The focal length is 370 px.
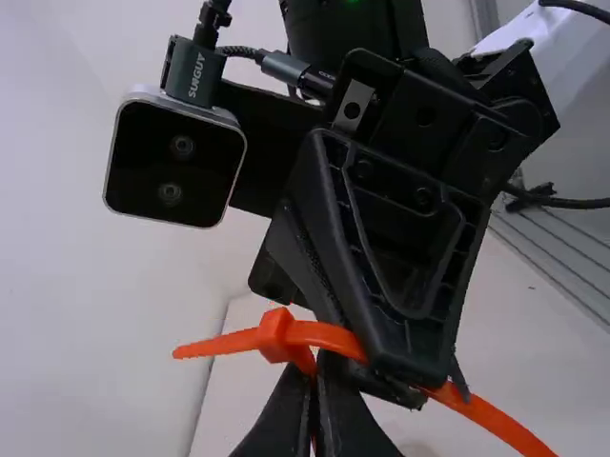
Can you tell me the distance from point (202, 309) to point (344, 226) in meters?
0.865

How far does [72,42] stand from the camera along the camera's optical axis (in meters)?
0.779

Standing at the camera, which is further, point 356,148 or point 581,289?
point 581,289

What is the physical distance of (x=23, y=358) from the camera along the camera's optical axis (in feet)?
1.439

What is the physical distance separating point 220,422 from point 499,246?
2.160 ft

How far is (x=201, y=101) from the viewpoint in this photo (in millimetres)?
129

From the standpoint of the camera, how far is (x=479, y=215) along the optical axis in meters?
0.119

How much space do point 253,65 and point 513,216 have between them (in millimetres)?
658

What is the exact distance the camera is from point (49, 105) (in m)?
0.668

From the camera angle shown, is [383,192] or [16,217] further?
[16,217]

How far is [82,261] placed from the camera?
593 millimetres

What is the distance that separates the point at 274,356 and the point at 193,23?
0.860 meters

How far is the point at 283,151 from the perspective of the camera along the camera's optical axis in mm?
156

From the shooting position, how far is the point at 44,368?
458mm

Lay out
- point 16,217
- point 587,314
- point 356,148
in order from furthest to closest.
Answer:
1. point 587,314
2. point 16,217
3. point 356,148

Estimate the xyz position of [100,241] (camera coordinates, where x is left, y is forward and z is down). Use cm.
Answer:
(37.7, 65.4, 1.6)

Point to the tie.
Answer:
[315,339]

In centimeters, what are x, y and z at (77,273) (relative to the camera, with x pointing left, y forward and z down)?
(36.6, 57.3, 6.5)
